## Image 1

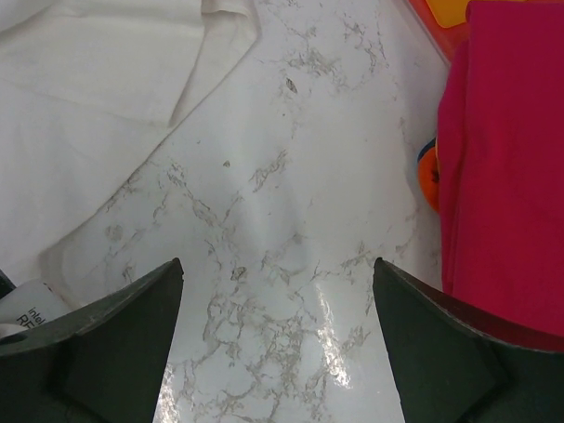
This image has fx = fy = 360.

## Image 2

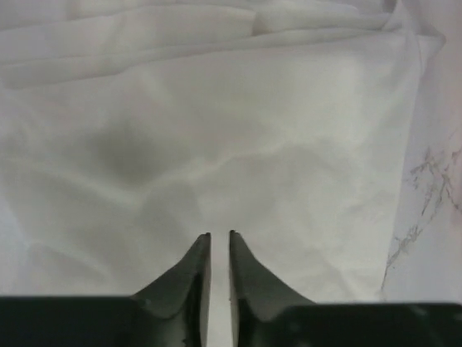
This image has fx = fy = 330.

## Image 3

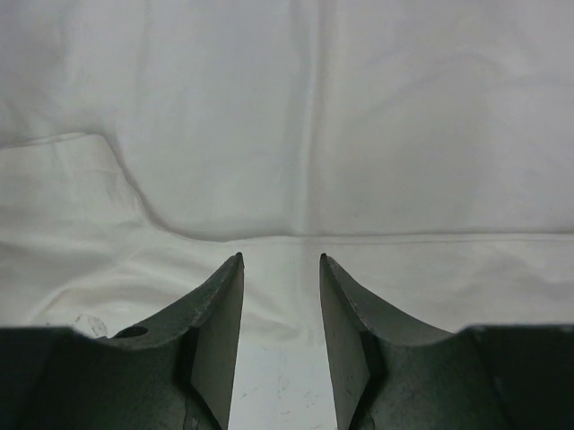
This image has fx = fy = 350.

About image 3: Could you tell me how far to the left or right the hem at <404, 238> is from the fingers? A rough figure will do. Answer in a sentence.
The left/right gap between the gripper fingers and the hem at <404, 238> measures 4 inches to the right.
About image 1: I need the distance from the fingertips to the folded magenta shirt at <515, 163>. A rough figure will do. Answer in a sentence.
The gap from the gripper tips to the folded magenta shirt at <515, 163> is around 6 inches.
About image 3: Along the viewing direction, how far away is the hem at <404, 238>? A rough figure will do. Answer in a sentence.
Along the camera's viewing axis, the hem at <404, 238> is 10 inches out.
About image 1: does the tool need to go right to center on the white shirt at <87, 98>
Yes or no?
No.
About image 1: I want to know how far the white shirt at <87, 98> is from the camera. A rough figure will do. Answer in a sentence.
The z-distance from the camera to the white shirt at <87, 98> is 11 inches.
